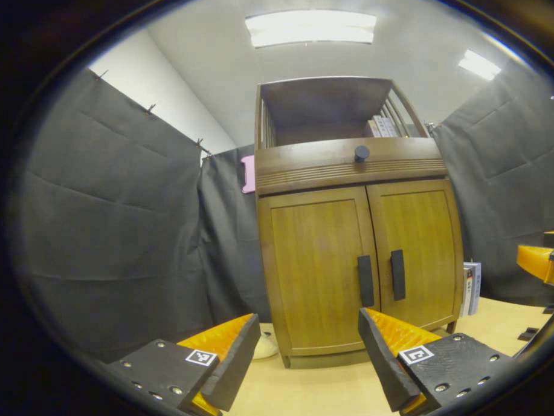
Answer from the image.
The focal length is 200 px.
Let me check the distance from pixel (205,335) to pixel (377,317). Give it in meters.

I get 0.122 m.

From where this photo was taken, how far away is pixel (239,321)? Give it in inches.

I'd say 4.7 in.

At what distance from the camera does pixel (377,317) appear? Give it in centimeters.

Looks like 10.5 cm.

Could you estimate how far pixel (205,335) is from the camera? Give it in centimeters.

Pixel (205,335) sits about 9.5 cm away.

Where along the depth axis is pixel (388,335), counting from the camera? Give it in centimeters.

Depth: 7.9 cm.

